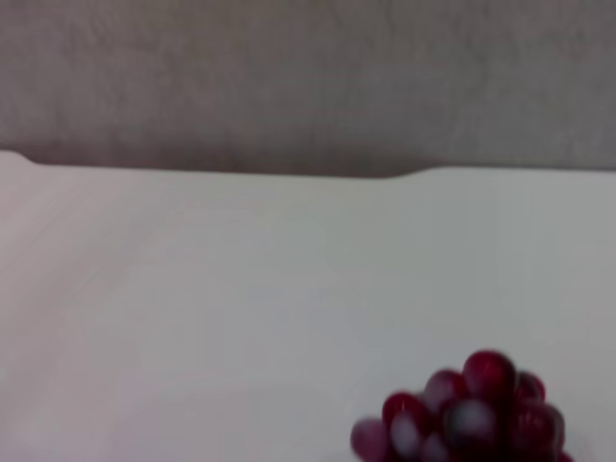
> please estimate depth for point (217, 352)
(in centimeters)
32.4 cm
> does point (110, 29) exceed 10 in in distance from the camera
yes
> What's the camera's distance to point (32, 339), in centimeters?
34.3 cm
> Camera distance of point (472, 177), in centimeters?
46.2 cm
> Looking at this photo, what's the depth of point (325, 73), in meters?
0.454 m
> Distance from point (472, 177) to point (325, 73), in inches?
5.5 in
